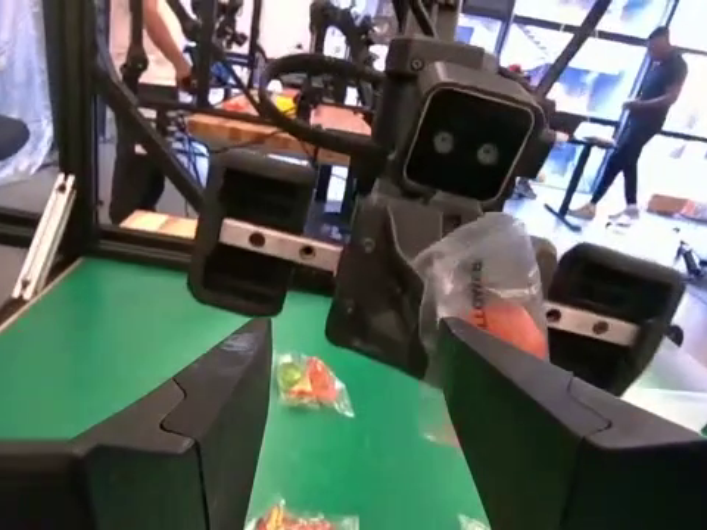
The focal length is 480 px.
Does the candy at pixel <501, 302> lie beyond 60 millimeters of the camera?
yes
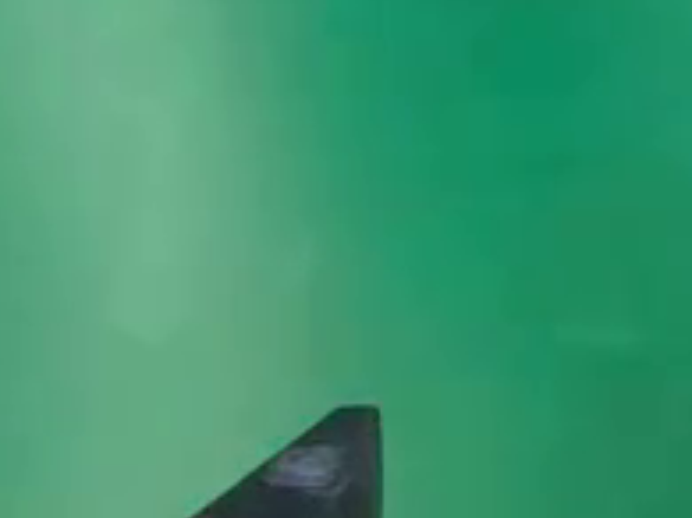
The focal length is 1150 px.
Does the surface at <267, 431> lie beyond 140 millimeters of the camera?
yes
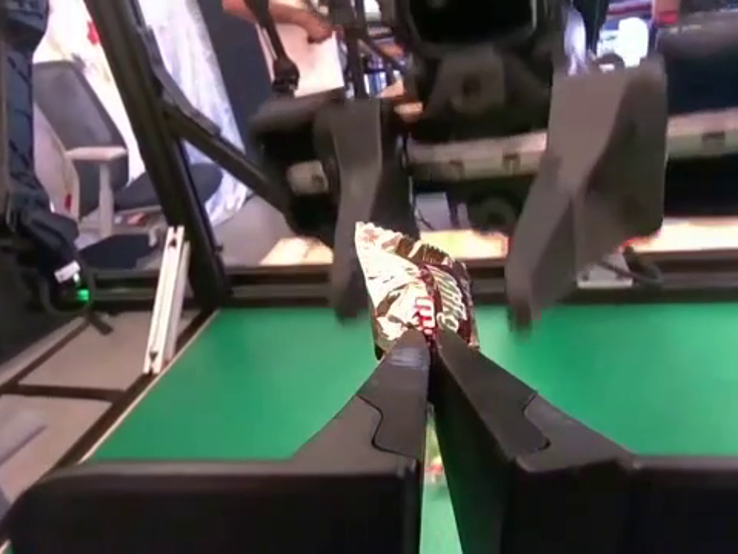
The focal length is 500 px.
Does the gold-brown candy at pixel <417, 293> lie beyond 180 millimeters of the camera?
no
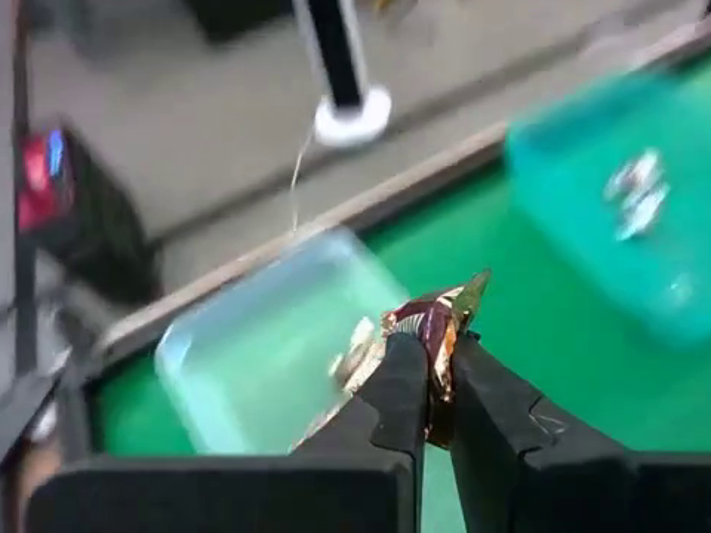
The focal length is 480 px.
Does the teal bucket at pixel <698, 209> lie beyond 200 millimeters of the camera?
yes
